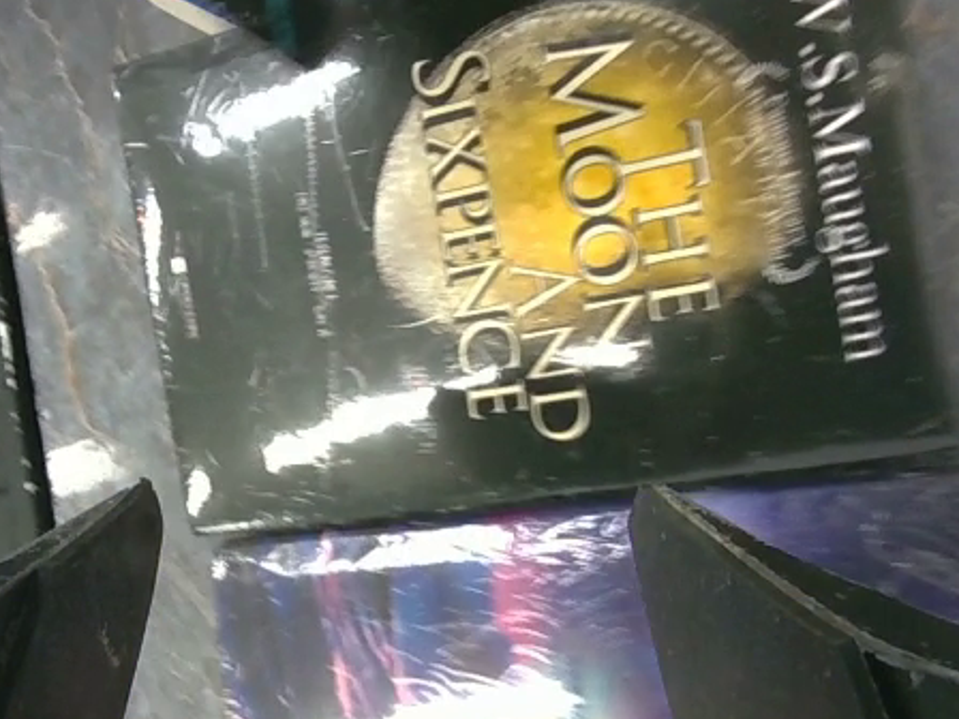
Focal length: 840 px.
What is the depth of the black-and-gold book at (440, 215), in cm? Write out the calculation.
Real span ≈ 20.9 cm
Endpoints: (146, 252), (902, 159)
Span in the image = √((902 - 146)² + (252 - 159)²) = 762 px
Depth = focal length · real span / span in the image = 840 · 20.9 / 762 = 23.0 cm
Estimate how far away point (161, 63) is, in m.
0.25
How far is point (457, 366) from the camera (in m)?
0.23
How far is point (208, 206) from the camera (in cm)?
25.2
